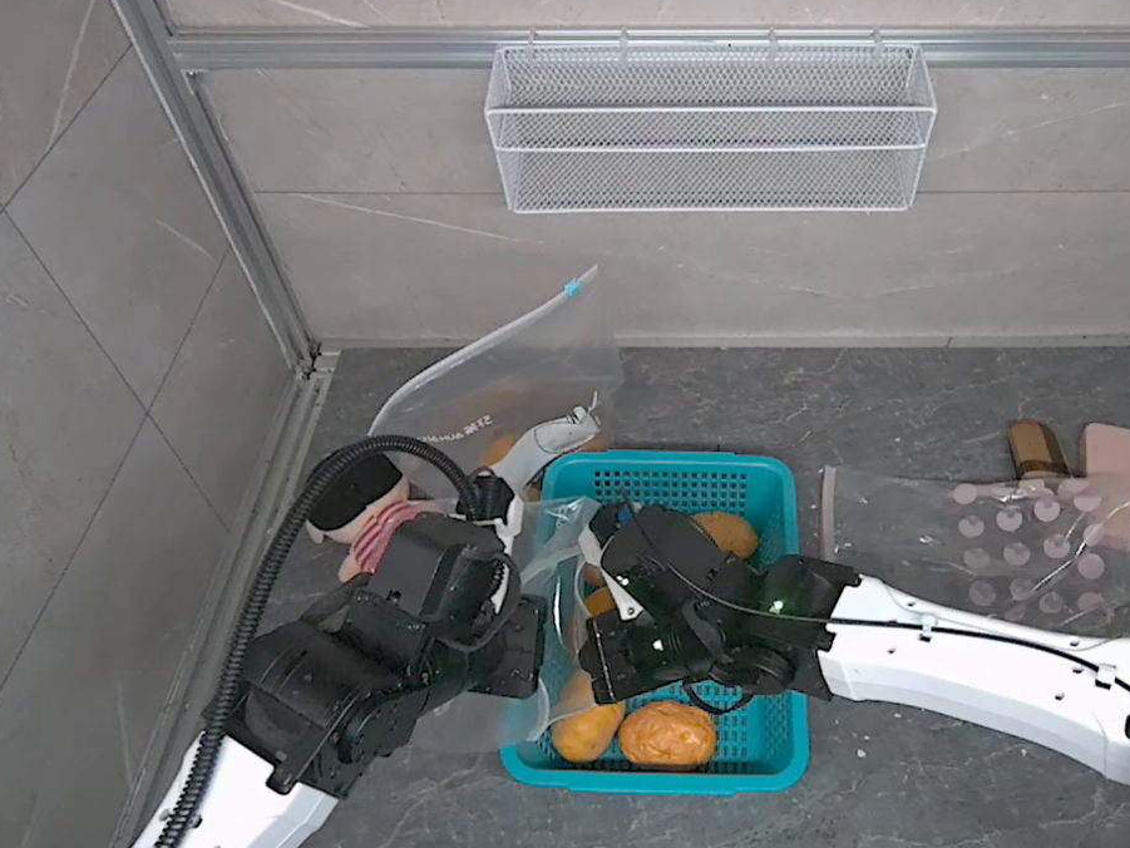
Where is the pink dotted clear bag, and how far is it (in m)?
(1049, 551), 0.950 m
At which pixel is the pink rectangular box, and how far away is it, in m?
(1118, 469), 1.092 m
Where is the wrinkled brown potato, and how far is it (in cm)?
(660, 733), 83.9 cm
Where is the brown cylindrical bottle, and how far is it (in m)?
(1034, 450), 1.087 m
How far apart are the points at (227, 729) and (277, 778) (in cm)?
3.8
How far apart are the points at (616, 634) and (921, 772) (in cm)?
37.3
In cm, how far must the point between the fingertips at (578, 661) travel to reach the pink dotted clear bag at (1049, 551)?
50.2
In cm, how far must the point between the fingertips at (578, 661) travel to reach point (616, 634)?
10.3
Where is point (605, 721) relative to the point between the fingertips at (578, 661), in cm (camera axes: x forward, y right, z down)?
7.7, 1.5, 7.6
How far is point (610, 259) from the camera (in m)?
1.17
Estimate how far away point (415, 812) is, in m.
0.85
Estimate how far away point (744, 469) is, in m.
0.98
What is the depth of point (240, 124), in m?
1.01
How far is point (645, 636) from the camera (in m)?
0.68
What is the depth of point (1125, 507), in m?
0.92
